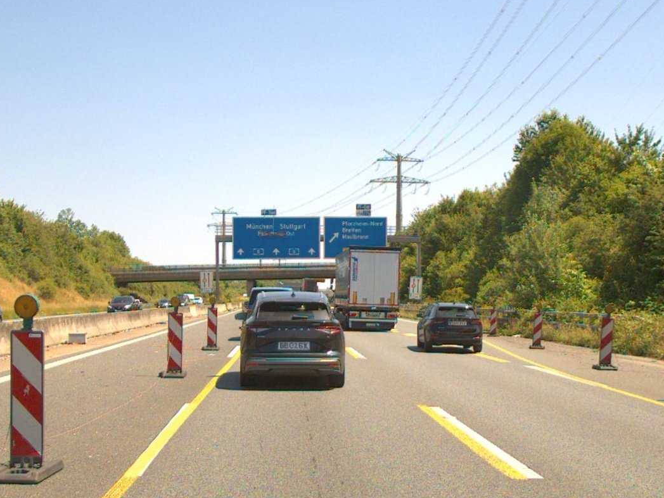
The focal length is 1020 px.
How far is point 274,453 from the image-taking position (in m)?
9.98

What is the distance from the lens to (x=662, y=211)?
42954 mm

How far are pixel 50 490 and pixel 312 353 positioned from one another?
8.76 meters

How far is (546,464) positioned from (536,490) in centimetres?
115

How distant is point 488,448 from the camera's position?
10528 mm

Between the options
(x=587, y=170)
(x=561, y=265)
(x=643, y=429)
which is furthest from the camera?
(x=587, y=170)

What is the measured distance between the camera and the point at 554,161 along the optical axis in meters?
72.6

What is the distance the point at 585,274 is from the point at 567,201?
896 inches

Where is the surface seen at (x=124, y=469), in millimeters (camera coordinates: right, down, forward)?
(-1848, 1867, 9031)

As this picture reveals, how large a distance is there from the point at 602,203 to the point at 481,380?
41.7 metres

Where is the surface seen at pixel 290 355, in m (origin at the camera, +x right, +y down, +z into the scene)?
(-0.67, 1.63, 16.41)

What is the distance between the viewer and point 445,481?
28.2 feet

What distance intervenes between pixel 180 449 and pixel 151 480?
1715 mm

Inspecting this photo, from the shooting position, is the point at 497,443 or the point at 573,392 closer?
the point at 497,443

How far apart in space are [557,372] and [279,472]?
14795 mm

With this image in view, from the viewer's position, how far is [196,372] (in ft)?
66.7

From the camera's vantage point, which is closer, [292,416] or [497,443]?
[497,443]

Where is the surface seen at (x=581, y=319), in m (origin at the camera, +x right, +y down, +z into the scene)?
(9.97, 2.69, 40.74)

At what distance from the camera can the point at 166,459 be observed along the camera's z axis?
962 cm

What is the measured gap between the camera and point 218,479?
8.64 meters

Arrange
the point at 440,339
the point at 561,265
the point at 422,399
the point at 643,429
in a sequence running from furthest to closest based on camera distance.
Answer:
the point at 561,265, the point at 440,339, the point at 422,399, the point at 643,429

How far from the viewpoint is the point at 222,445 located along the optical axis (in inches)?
417

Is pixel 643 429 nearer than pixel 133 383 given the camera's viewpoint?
Yes
